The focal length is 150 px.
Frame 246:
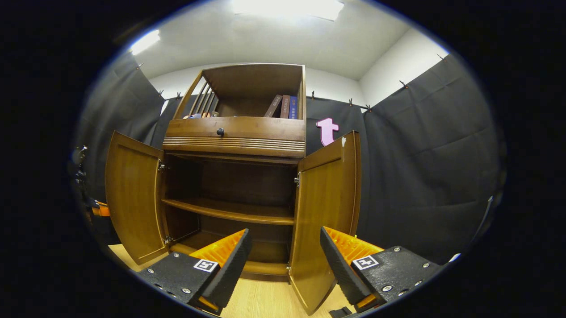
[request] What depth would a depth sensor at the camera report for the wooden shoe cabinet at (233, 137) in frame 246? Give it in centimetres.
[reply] about 46.5 cm
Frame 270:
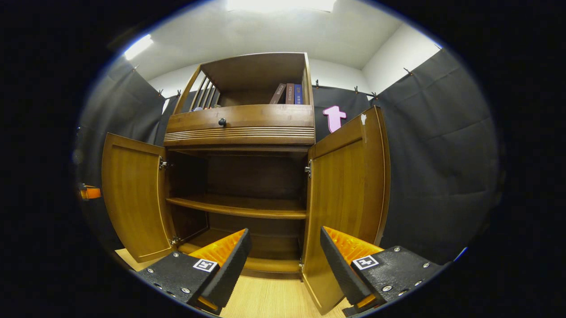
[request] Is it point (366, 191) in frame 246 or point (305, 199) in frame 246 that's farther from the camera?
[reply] point (366, 191) in frame 246
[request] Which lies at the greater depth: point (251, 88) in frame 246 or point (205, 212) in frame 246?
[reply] point (251, 88) in frame 246
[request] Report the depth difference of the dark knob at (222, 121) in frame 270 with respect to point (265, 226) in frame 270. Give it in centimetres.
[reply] about -30.1 cm
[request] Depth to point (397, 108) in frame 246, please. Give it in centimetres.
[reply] about 78.1 cm
